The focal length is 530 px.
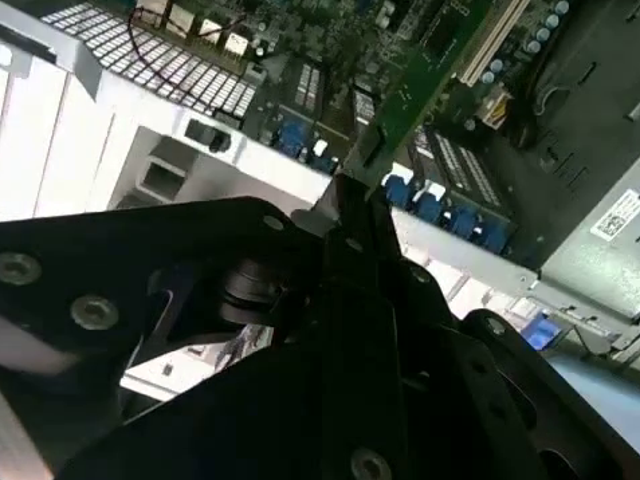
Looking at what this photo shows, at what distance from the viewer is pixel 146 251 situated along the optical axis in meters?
0.087

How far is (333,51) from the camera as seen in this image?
0.357m

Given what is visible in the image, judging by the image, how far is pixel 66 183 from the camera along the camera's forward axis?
1.437ft

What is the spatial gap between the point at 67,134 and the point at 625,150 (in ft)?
1.256

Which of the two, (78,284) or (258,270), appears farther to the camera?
(258,270)

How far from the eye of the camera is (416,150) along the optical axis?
1.056 feet

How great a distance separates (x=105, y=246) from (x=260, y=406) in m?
0.035

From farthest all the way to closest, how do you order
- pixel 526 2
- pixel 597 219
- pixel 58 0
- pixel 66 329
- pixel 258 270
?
pixel 526 2 → pixel 58 0 → pixel 597 219 → pixel 258 270 → pixel 66 329

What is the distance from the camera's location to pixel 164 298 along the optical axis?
93 millimetres

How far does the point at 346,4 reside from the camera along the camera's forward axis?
34.1 cm

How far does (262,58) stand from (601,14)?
21.1cm

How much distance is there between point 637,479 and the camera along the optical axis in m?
0.088

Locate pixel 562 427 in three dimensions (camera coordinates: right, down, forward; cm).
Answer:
(4.6, 3.6, 10.0)

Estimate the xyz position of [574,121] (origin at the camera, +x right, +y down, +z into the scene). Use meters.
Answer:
(0.142, -0.066, 0.294)

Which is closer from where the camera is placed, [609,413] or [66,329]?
[66,329]

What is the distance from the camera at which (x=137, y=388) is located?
56.7cm

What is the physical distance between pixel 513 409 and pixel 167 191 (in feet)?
1.167

